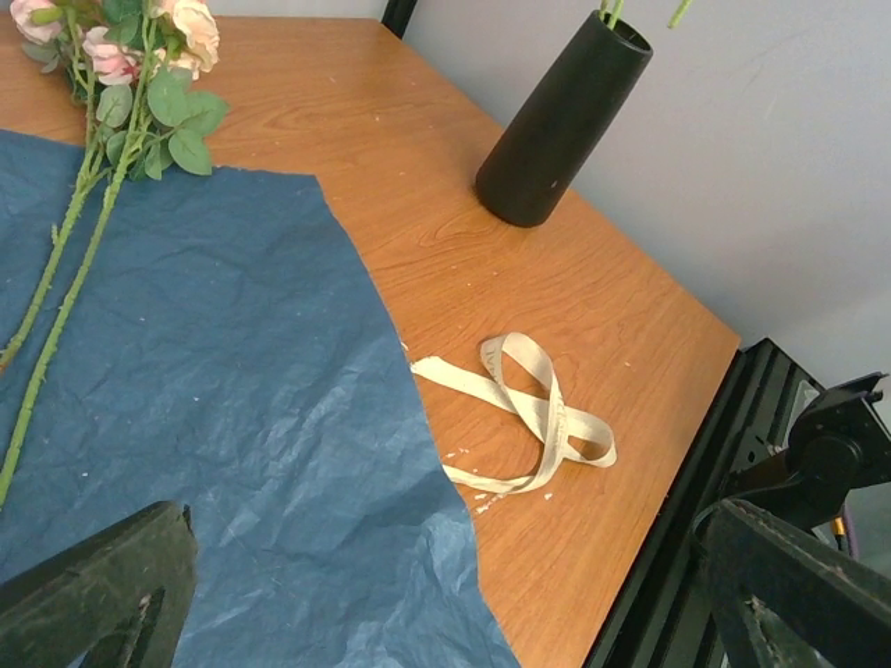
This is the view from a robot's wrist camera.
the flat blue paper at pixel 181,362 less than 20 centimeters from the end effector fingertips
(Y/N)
N.

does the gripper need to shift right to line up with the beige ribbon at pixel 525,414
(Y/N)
Y.

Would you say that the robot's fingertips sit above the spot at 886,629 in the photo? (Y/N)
Y.

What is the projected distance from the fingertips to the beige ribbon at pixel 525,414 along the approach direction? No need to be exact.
12 inches.

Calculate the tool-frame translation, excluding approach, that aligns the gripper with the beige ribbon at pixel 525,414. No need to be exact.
Right: 2 inches, then down: 7 inches.

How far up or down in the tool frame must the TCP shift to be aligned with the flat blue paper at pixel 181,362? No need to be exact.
Down: 3 inches.

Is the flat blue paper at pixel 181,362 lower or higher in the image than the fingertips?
Higher.

